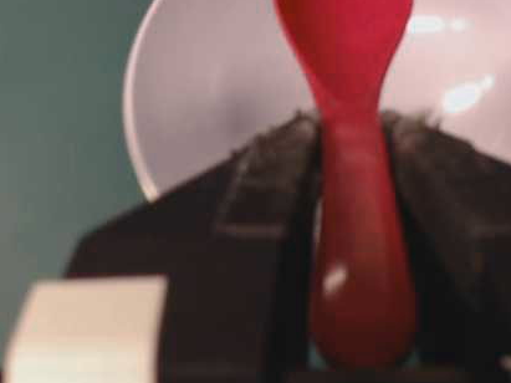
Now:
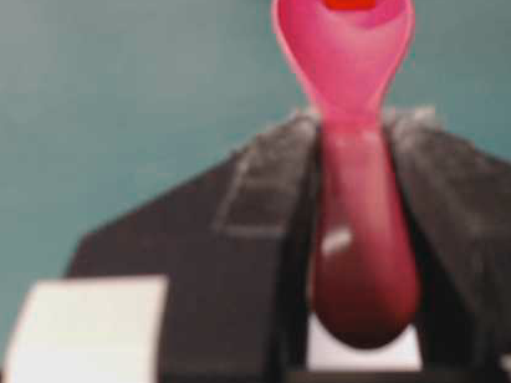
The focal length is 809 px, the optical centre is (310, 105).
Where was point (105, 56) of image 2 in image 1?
out of view
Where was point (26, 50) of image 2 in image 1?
out of view
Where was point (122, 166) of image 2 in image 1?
out of view
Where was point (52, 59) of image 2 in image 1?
out of view
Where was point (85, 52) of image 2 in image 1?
out of view
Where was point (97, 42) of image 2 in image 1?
out of view
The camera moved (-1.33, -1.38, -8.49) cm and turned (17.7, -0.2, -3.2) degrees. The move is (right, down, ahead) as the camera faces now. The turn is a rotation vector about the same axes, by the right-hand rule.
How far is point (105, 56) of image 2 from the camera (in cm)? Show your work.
Same point in image 1: out of view, so can't triangulate
Depth ≈ 55.0 cm
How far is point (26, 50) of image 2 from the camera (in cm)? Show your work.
Same point in image 1: out of view, so can't triangulate
Depth ≈ 55.9 cm
